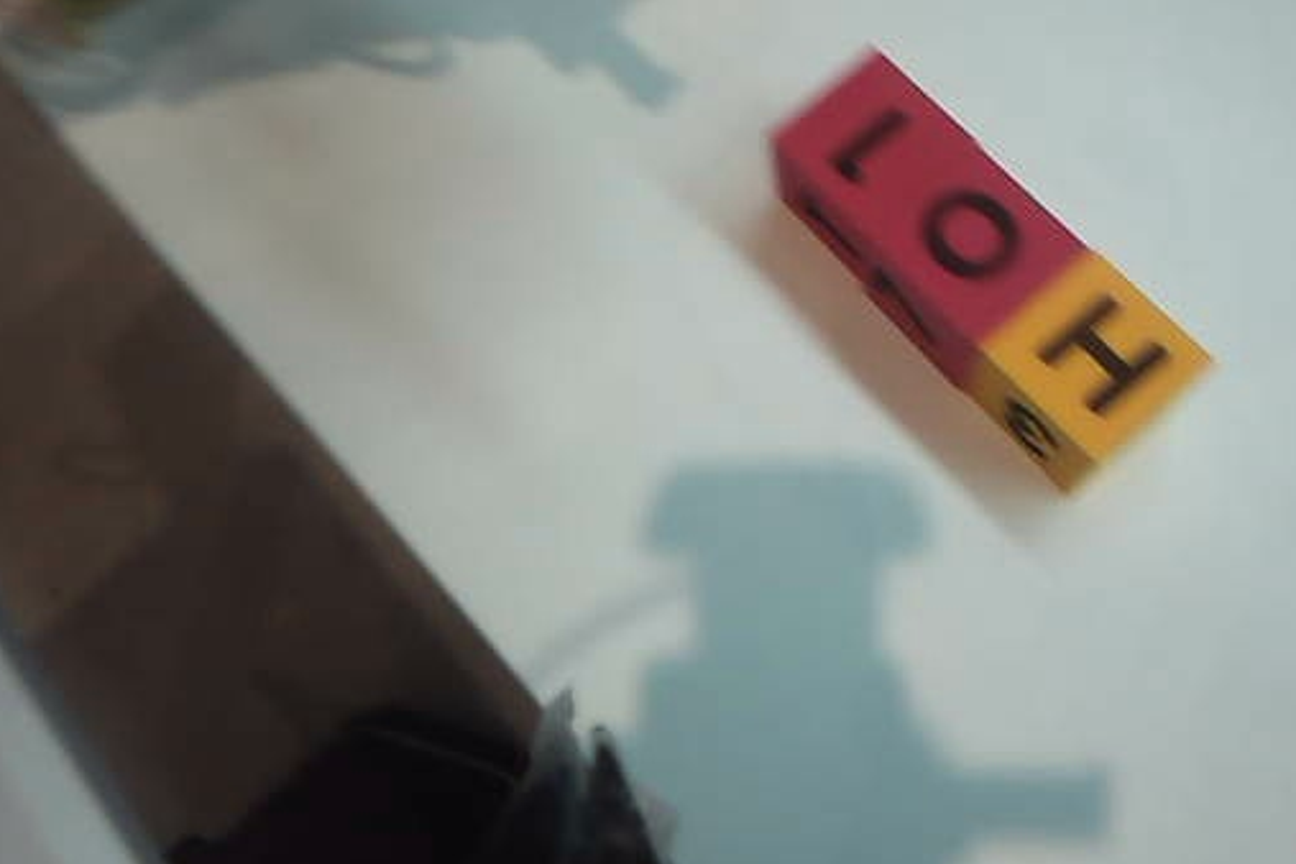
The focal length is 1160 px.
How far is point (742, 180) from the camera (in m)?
0.448
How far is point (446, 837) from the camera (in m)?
0.986
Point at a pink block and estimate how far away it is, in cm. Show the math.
Position in the image: (947, 244)
Opposite edges: (811, 105), (1015, 310)
Span in the image = sqrt((1015 - 811)^2 + (310 - 105)^2) = 289 px
Physical span ≈ 9.3 cm
Distance = focal length * physical span / span in the image = 1160 * 9.3 / 289 = 37.3 cm
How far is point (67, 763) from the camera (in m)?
0.407
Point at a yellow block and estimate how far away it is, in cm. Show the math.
Position in the image: (1082, 366)
Opposite edges: (1010, 433), (1151, 303)
Span in the image = sqrt((1151 - 1010)^2 + (433 - 303)^2) = 192 px
Physical span ≈ 6.1 cm
Distance = focal length * physical span / span in the image = 1160 * 6.1 / 192 = 36.9 cm
